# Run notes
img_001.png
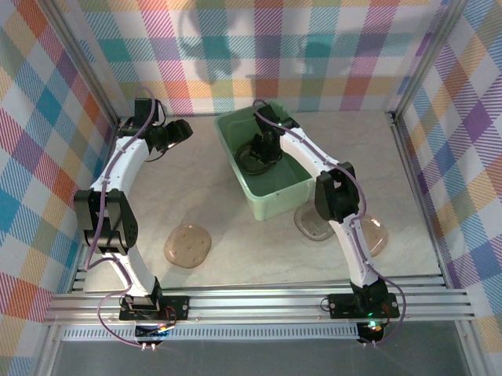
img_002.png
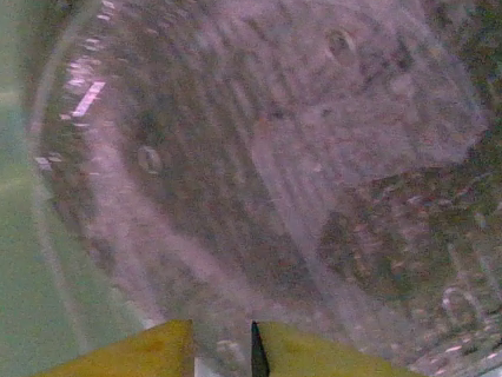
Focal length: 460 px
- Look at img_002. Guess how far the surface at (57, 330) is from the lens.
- It's roughly 16.3 centimeters from the lens.
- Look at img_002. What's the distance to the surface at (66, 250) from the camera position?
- It's about 17.9 centimeters away.
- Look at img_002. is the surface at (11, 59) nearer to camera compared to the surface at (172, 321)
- No
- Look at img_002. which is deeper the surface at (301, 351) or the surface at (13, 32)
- The surface at (13, 32) sits farther back.
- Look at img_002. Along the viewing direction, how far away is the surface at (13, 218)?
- About 17.5 centimeters.
